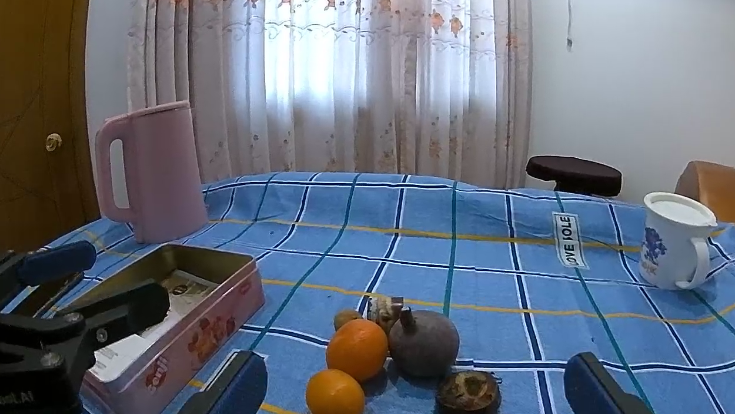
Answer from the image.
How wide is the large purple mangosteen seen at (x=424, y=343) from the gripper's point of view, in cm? 5.0
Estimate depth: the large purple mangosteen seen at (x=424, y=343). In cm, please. 23.5
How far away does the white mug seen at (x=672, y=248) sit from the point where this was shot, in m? 0.335
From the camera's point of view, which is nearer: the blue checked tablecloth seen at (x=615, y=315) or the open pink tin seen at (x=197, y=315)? open pink tin
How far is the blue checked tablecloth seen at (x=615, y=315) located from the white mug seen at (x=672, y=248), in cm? 12.0
